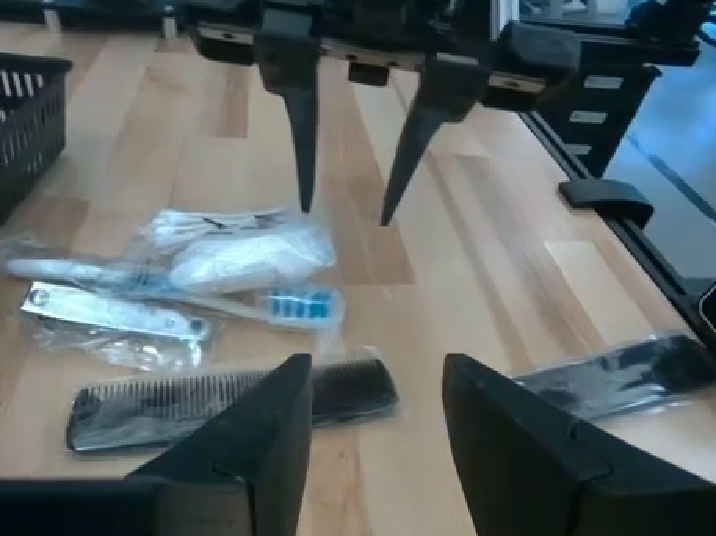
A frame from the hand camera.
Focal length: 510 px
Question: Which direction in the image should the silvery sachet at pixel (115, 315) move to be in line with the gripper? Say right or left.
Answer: right

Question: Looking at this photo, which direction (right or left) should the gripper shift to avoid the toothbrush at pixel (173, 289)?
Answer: right

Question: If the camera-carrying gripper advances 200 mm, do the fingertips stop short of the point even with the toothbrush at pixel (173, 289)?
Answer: no

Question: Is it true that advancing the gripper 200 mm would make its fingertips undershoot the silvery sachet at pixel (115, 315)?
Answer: no

